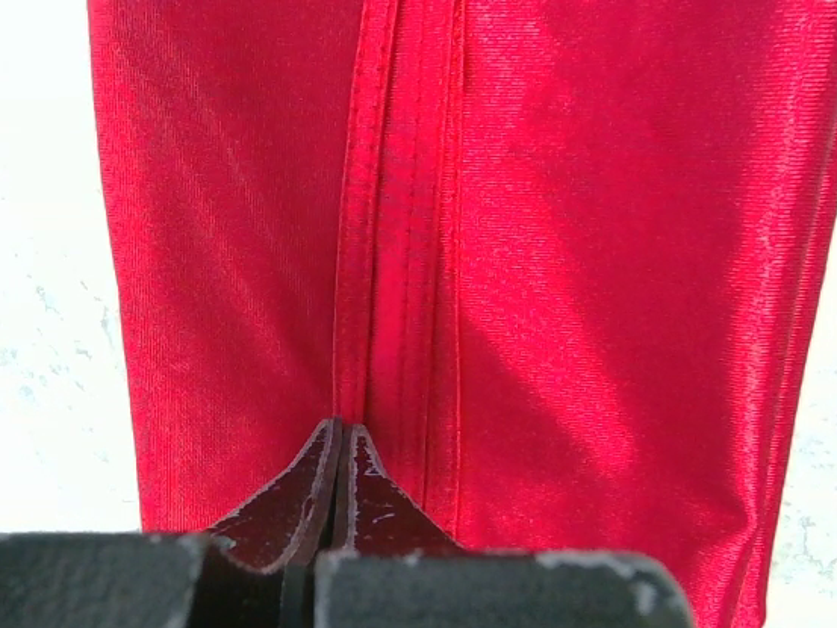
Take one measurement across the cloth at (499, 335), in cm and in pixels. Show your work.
Actual size ≈ 15.9 cm
Edges: (124, 335), (808, 335)
Size in the image = 808 − 124 = 684 px
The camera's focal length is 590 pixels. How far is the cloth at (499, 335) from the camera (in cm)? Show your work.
Depth = focal length × actual size ÷ size in the image = 590 × 15.9 ÷ 684 = 13.7 cm
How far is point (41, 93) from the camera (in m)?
0.15
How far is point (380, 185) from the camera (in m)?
0.13
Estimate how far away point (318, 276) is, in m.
0.14
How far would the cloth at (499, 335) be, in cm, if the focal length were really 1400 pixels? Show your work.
Depth = focal length × actual size ÷ size in the image = 1400 × 15.9 ÷ 684 = 32.5 cm
